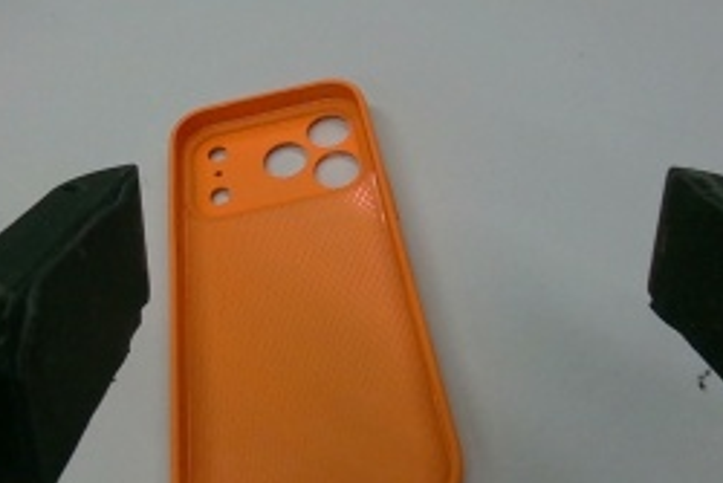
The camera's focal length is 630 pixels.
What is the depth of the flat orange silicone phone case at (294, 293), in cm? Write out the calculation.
True size ≈ 7.8 cm
Opposite edges: (172, 293), (415, 293)
Size in the image = 415 − 172 = 243 px
Depth = focal length × true size ÷ size in the image = 630 × 7.8 ÷ 243 = 20.2 cm
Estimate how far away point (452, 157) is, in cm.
22.8
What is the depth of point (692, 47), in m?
0.246
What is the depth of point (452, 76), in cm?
25.4
